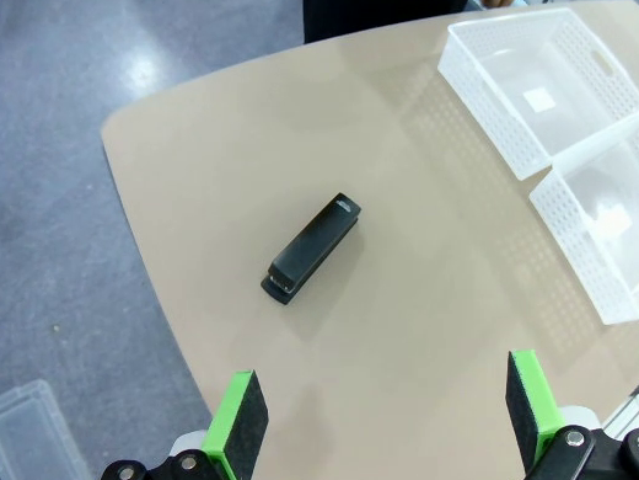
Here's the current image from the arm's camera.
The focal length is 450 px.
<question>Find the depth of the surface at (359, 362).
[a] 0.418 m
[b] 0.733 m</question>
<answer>[a] 0.418 m</answer>
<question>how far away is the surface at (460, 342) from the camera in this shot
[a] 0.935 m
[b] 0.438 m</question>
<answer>[b] 0.438 m</answer>
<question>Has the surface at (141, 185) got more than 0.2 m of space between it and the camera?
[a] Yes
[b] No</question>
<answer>[a] Yes</answer>
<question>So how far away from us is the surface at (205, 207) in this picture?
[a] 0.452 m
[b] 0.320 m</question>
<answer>[a] 0.452 m</answer>
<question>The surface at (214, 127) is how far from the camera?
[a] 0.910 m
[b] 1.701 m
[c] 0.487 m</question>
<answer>[c] 0.487 m</answer>
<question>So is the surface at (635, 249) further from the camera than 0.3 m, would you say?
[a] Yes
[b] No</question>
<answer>[a] Yes</answer>
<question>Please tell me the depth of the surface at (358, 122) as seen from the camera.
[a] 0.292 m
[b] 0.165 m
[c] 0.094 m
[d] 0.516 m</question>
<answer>[d] 0.516 m</answer>
